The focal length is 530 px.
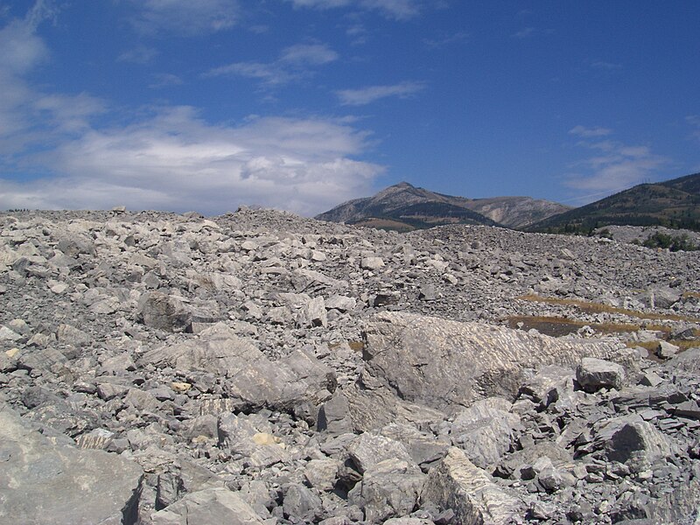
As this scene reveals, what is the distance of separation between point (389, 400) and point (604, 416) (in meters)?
3.83

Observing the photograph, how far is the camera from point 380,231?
126ft

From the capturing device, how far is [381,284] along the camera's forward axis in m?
24.5

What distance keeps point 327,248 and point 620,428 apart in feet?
78.9

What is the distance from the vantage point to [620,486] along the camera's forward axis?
612 cm

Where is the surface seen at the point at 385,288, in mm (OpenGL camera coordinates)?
(1616, -1177, -24125)

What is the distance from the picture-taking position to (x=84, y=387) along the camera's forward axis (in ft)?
35.6

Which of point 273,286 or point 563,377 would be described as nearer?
point 563,377

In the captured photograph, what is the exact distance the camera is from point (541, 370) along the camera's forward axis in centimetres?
1045

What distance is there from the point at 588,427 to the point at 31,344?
1242 centimetres

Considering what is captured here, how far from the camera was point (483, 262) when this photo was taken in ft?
104

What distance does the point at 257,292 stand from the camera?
22125 millimetres

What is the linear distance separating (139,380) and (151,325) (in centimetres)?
424

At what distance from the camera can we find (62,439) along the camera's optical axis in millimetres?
8180

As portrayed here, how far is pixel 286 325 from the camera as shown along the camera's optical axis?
19.3 m

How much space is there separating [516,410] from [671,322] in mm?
16373

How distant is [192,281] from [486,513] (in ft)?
56.4

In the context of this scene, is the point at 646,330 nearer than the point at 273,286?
Yes

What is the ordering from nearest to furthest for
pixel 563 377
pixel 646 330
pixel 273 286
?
1. pixel 563 377
2. pixel 646 330
3. pixel 273 286

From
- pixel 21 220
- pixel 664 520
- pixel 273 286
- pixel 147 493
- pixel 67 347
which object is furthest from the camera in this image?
pixel 21 220

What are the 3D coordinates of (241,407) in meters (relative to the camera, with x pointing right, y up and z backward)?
(-2.27, -3.04, -11.12)

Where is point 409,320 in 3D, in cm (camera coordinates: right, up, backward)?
(126, -122, -1112)
